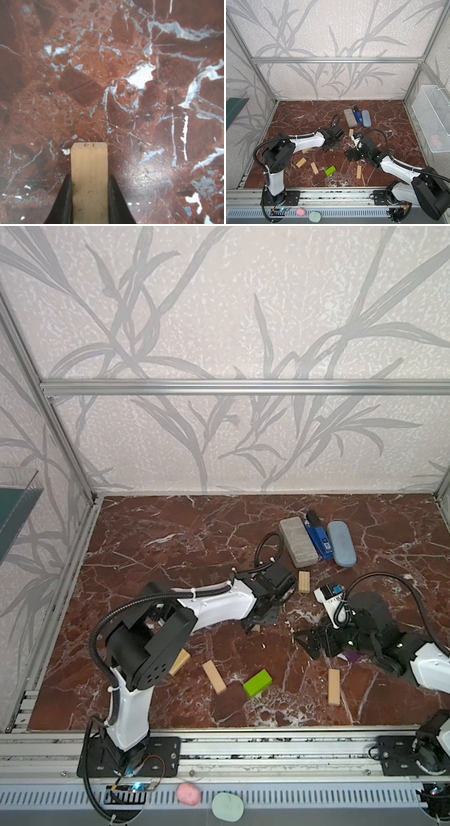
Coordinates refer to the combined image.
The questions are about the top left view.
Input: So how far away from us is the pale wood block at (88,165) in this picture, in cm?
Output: 8.2 cm
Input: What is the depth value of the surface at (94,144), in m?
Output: 0.090 m
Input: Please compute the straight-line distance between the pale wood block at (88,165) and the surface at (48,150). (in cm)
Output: 3.6 cm
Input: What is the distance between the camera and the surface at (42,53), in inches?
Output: 3.4 in
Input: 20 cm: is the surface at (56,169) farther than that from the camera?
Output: no
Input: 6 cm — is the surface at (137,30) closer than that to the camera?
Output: no
